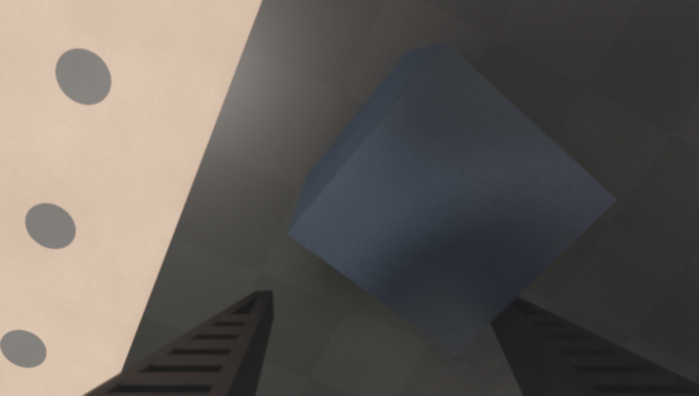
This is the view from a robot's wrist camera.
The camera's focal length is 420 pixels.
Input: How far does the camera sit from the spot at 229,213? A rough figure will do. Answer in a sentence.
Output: Along the camera's viewing axis, the spot at 229,213 is 0.15 metres out.
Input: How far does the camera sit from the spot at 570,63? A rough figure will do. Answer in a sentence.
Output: Along the camera's viewing axis, the spot at 570,63 is 0.13 metres out.
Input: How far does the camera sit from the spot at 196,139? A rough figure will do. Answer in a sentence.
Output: Along the camera's viewing axis, the spot at 196,139 is 0.14 metres out.
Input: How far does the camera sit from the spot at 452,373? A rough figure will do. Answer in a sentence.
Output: Along the camera's viewing axis, the spot at 452,373 is 0.17 metres out.
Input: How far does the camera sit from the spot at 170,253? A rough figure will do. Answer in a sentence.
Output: Along the camera's viewing axis, the spot at 170,253 is 0.15 metres out.
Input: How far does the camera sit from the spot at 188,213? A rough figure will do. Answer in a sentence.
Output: Along the camera's viewing axis, the spot at 188,213 is 0.15 metres out.
